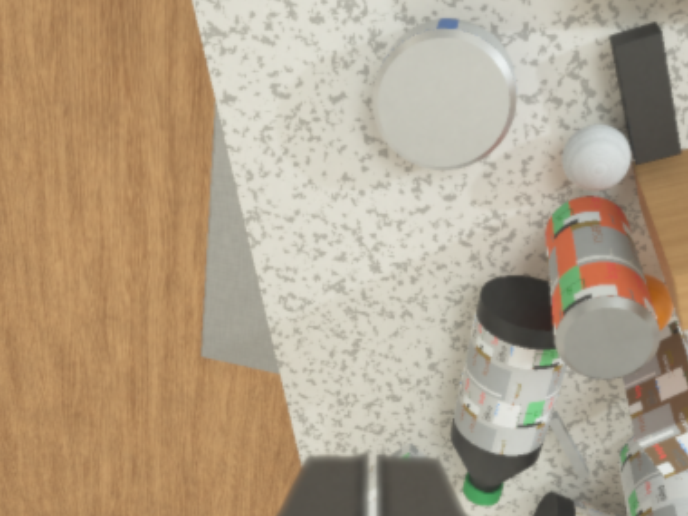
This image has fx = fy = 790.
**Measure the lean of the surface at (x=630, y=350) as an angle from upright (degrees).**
90

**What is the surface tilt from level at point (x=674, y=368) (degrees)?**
90

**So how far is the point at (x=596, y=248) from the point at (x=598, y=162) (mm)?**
53

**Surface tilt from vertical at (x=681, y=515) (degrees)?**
0

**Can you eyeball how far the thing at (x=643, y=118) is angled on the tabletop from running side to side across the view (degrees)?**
70

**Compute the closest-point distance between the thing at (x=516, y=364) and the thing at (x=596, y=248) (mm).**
15

